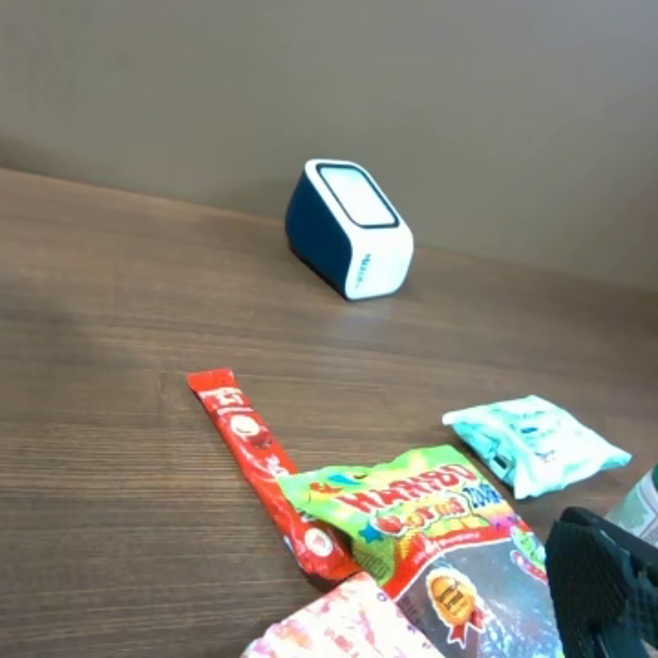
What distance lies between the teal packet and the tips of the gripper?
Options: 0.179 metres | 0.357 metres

0.357 metres

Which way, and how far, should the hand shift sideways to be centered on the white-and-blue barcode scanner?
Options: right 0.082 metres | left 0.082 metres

right 0.082 metres

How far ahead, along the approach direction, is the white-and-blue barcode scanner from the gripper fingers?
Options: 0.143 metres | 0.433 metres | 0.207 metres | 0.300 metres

0.433 metres

